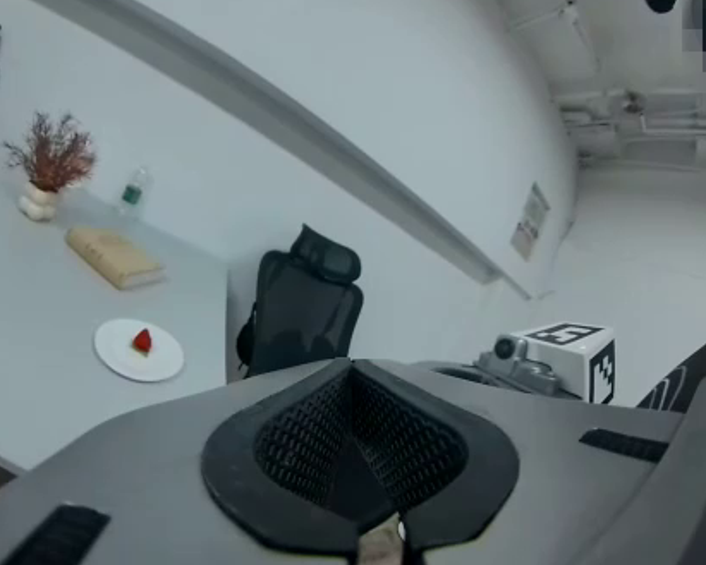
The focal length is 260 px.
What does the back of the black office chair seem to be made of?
Black mesh
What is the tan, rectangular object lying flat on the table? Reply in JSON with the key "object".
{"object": "book"}
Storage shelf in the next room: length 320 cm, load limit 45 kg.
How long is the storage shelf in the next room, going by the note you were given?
320 cm
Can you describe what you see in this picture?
Beyond my gripper there is a white table holding a vase of reddish dried stems, a bottle, a book and a plate with a small red item on it, with a black office chair beside it against a pale wall.
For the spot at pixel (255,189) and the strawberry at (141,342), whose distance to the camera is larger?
The spot at pixel (255,189)
